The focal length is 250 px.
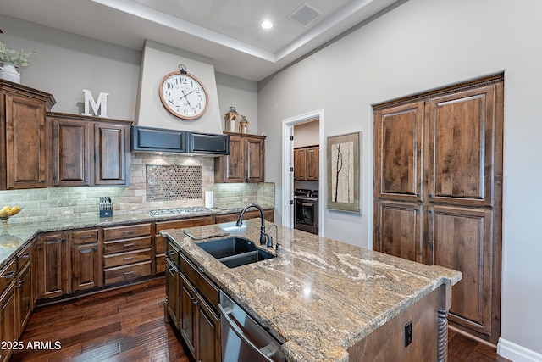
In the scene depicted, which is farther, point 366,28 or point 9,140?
point 366,28

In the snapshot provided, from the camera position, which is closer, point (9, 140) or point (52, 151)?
point (9, 140)

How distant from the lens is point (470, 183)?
2.21 m

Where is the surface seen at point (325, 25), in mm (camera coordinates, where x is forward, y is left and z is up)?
(3248, -714, 2037)

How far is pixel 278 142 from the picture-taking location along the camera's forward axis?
4488mm

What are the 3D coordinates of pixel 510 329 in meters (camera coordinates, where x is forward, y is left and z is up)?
(2.01, -1.94, -1.20)

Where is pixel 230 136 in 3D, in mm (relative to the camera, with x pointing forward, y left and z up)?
(4410, 714, 797)

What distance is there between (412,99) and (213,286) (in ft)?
8.60

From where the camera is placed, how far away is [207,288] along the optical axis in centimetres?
154

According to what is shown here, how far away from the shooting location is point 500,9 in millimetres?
2041

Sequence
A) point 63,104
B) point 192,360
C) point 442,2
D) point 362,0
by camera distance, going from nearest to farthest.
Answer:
1. point 192,360
2. point 442,2
3. point 362,0
4. point 63,104

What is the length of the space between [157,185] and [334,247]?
313 cm

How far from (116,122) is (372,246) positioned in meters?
3.69

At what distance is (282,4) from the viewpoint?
2936mm

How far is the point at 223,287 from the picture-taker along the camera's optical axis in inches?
51.6

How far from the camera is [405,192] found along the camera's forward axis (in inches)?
106

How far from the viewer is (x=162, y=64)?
11.9ft

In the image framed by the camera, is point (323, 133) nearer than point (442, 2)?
No

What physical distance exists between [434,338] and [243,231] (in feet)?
5.37

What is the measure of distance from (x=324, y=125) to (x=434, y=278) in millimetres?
2599

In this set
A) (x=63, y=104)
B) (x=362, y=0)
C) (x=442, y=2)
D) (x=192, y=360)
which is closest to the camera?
(x=192, y=360)

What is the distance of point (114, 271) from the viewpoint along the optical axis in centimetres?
317

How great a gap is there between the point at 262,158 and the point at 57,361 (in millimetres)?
3704
